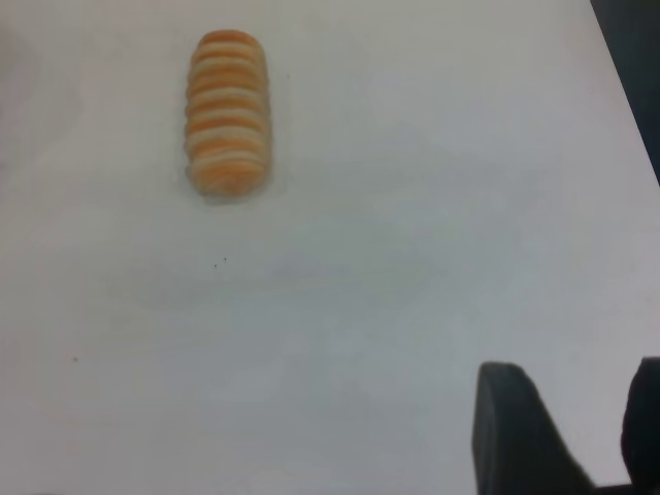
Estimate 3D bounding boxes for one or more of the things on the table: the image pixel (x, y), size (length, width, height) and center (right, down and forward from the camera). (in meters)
brown bread roll: [228, 131], [0.133, 0.061, 0.046], [-0.078, -0.101, 0.492] m

